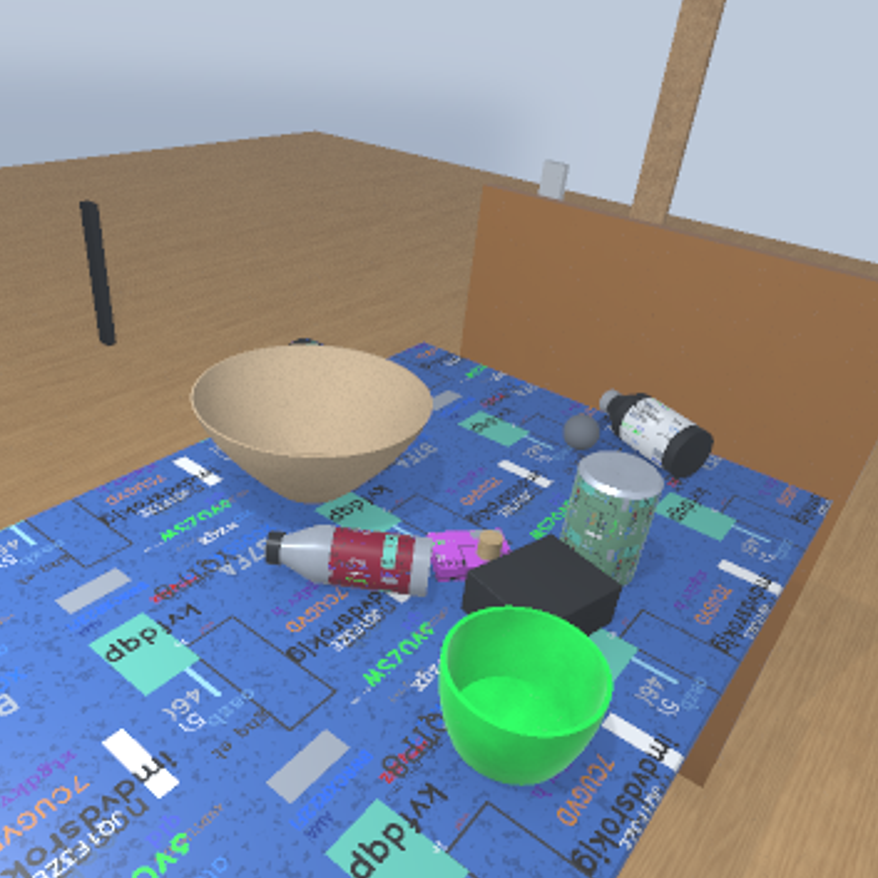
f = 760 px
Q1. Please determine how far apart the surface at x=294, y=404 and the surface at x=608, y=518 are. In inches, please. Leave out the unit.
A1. 14.8

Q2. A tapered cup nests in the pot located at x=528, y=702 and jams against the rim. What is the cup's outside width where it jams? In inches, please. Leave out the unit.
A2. 4.3

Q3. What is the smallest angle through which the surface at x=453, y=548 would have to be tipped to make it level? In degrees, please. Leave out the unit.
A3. 0

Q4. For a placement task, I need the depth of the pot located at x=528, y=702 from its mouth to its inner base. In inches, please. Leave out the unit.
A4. 2.4

